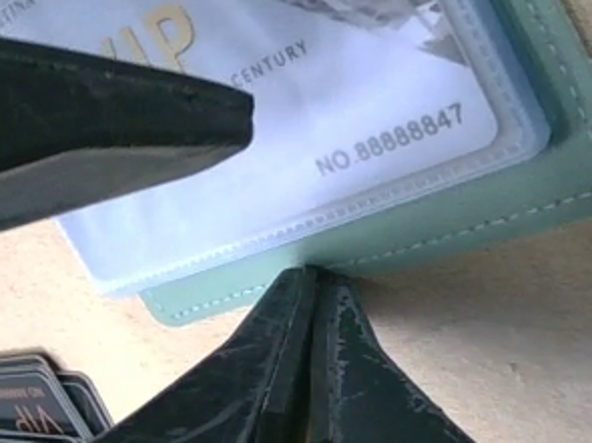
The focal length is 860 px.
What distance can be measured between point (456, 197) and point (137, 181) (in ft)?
0.156

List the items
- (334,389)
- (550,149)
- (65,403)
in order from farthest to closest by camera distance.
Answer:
(65,403) → (550,149) → (334,389)

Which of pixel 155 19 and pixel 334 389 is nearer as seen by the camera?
pixel 334 389

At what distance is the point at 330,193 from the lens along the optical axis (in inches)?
4.97

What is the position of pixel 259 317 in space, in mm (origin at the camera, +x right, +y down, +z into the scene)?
(-4, 13, 118)

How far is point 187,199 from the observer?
5.57 inches

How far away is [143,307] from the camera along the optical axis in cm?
18.6

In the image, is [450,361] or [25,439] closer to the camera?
[450,361]

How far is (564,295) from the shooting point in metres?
0.127

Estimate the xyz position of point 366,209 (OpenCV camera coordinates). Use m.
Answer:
(0.010, -0.002, 0.125)

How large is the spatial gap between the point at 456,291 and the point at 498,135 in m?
0.036

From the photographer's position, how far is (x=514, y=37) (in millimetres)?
108

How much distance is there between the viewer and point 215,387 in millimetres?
93

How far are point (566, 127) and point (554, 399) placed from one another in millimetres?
50

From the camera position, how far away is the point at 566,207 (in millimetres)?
118

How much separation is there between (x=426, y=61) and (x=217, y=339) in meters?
0.088

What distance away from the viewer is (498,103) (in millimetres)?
108
